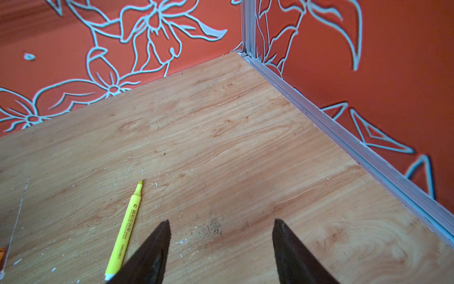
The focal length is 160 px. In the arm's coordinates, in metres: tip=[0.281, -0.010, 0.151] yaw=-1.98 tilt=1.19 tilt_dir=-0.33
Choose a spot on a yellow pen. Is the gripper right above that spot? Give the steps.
Yellow pen: pixel (117, 256)
Where the gripper would land: (241, 257)
Gap right in the picture ≈ -0.160 m
Gap up in the picture ≈ 0.002 m
Picture right, in the arm's axes = (cos(yaw), sin(yaw)) = (cos(-1.98), sin(-1.98)) = (-0.398, -0.917)
Picture up, in the arm's axes = (-sin(yaw), cos(yaw)) = (0.917, -0.398)
Move = gap right * picture right + gap up * picture up = -0.160 * (-0.398, -0.917) + 0.002 * (0.917, -0.398) = (0.066, 0.146) m
Target = tip + move = (0.281, -0.010) + (0.066, 0.146) = (0.347, 0.136) m
Length of the move = sqrt(0.066^2 + 0.146^2) = 0.160 m
Lined up (within 0.02 m)? 0.160 >= 0.02, so no
